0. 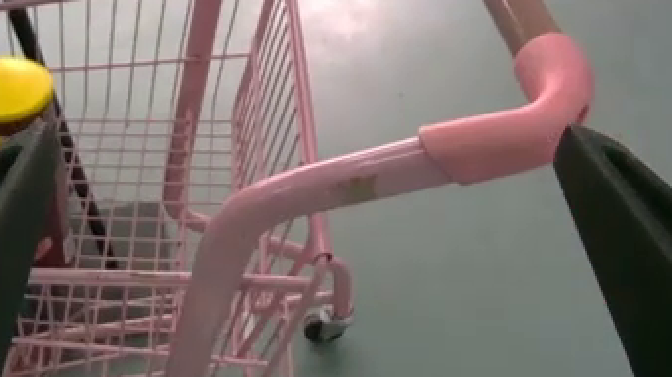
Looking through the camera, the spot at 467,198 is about 1.4 m away.
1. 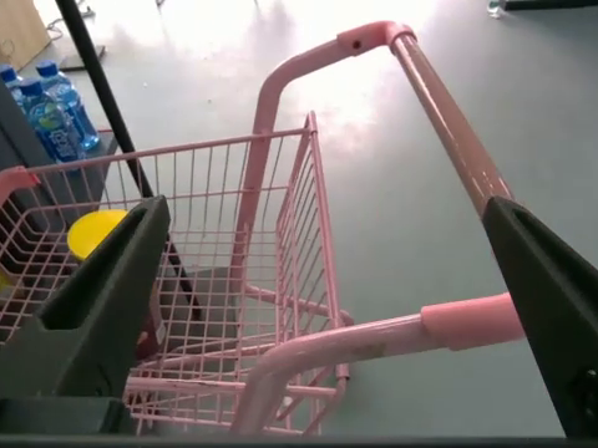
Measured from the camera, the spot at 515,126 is 1.9 m away.
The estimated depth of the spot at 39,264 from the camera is 0.6 m.
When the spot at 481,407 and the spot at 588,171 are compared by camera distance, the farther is the spot at 588,171.
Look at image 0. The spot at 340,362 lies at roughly 1.2 m from the camera.
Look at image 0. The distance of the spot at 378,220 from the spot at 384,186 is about 1.1 m.
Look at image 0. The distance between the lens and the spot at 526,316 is 1.3 m.
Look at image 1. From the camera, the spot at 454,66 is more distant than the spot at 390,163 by 0.5 m.
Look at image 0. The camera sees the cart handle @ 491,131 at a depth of 0.3 m.
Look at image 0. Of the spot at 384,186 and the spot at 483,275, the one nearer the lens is the spot at 384,186.
